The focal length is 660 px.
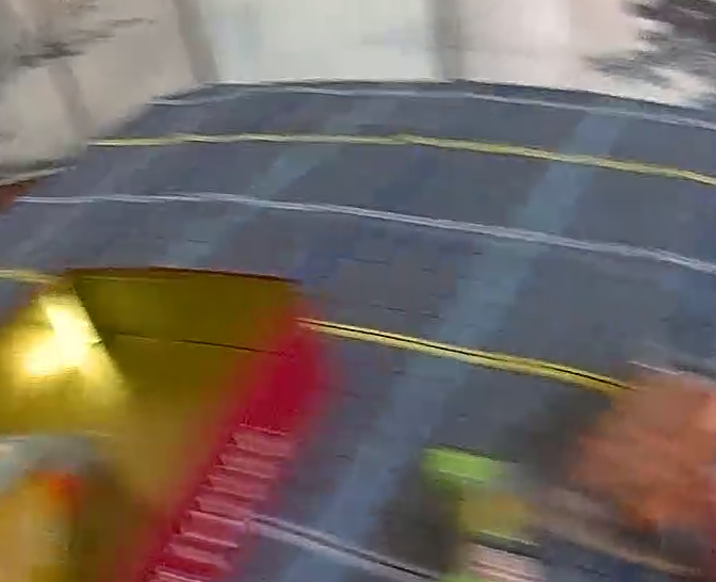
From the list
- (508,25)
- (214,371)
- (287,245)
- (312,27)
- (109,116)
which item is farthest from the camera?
(109,116)

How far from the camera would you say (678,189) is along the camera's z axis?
390 millimetres

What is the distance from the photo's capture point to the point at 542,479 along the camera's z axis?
22.8 centimetres

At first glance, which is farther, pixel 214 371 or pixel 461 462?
pixel 214 371

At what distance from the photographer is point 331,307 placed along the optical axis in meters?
0.343

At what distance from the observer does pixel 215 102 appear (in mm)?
702

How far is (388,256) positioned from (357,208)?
6.8 centimetres

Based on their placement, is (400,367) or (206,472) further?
(400,367)

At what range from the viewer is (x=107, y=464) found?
287 mm

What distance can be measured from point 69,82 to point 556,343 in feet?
5.123

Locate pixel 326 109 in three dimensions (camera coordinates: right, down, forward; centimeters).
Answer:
(-3.4, -17.3, 60.5)

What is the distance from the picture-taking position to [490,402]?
266mm

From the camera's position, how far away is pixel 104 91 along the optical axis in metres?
1.458

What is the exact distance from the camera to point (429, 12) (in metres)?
1.058

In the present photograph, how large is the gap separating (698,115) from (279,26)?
88.2cm

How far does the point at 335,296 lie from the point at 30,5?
1.509 meters

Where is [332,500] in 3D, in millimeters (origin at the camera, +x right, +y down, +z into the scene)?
(-11, 79, 242)

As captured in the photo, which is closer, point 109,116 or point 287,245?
point 287,245

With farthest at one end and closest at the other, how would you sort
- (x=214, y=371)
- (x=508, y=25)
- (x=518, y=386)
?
(x=508, y=25), (x=214, y=371), (x=518, y=386)

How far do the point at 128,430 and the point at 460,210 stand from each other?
0.759ft

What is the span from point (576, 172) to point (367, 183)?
142 millimetres

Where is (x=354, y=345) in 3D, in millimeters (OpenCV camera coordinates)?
(-2, 26, 314)

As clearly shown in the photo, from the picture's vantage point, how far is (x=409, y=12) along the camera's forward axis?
1074mm
